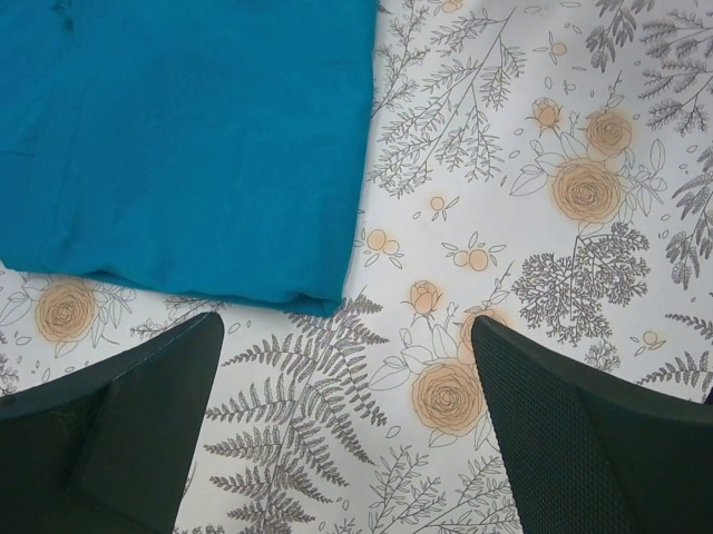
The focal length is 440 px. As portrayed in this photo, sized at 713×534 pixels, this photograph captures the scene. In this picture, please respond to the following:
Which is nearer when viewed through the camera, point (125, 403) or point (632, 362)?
point (125, 403)

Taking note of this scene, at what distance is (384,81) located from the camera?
0.930ft

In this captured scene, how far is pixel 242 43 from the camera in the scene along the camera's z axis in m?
0.280

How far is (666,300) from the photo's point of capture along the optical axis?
0.796ft

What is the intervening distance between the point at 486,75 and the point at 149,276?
24.3cm

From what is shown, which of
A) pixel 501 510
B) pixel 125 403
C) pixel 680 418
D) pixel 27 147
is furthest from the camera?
pixel 27 147

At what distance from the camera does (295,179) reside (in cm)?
25.7

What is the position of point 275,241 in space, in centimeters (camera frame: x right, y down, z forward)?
(-4.1, -1.6, 24.7)

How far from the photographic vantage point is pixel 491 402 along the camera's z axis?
0.127m

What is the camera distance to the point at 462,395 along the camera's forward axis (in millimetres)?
241

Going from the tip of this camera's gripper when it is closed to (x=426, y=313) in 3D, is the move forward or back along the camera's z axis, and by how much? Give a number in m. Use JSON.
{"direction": "forward", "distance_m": 0.102}

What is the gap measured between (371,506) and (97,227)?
22.4 centimetres

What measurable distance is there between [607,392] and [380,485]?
0.183 meters

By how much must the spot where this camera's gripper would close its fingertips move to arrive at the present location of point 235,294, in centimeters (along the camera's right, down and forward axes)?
(-6.0, -0.5, 9.1)

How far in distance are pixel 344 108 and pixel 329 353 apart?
0.482ft

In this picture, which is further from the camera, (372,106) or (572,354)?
(372,106)

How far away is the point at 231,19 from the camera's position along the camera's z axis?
28.4 cm

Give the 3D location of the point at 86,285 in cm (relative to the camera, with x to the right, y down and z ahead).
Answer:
(-16.4, 0.9, 27.1)

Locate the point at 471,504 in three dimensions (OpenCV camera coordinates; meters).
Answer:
(0.066, 0.124, 0.229)

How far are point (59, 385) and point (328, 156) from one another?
0.202 m

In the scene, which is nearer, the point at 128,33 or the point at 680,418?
the point at 680,418

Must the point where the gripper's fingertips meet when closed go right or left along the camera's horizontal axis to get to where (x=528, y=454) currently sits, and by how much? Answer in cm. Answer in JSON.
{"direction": "right", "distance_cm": 4.3}

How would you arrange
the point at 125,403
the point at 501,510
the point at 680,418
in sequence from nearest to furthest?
the point at 680,418, the point at 125,403, the point at 501,510

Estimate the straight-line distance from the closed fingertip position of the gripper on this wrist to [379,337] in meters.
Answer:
0.105

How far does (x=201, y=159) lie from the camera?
0.874 feet

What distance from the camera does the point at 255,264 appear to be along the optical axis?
24.4 cm

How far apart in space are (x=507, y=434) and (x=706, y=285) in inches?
8.18
